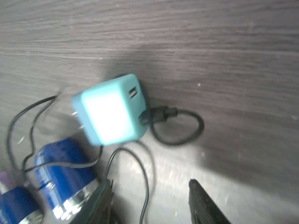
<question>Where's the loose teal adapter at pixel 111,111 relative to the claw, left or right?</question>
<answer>left</answer>
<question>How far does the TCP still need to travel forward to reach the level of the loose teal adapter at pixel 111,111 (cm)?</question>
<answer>2.0</answer>
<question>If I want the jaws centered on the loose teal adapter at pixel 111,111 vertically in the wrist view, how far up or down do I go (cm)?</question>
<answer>4.1 up</answer>
